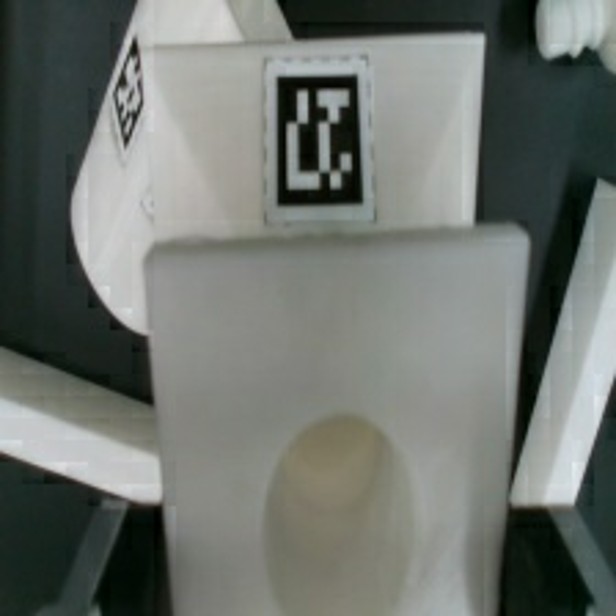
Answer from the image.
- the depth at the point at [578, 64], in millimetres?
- approx. 250 millimetres
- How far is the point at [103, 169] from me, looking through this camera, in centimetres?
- approx. 19 centimetres
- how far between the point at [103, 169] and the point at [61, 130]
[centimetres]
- approx. 7 centimetres
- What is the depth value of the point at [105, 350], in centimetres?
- approx. 27 centimetres
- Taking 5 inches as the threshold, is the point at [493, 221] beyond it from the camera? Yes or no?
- yes
